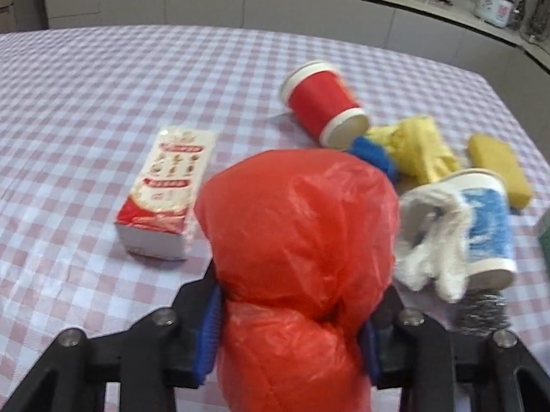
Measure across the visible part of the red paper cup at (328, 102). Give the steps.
Actual size ~ 5.8 cm
Endpoints: (301, 125), (347, 88)
Size in pixels = sqrt((347 - 301)**2 + (125 - 88)**2) = 59 px
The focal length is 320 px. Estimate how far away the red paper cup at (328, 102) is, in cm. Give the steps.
Distance = focal length * actual size / size in pixels = 320 * 5.8 / 59 = 31.5 cm
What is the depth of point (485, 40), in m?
1.48
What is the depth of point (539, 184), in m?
0.33
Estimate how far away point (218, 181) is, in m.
0.11
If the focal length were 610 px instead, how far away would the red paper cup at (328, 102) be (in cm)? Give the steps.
Distance = focal length * actual size / size in pixels = 610 * 5.8 / 59 = 60.0 cm
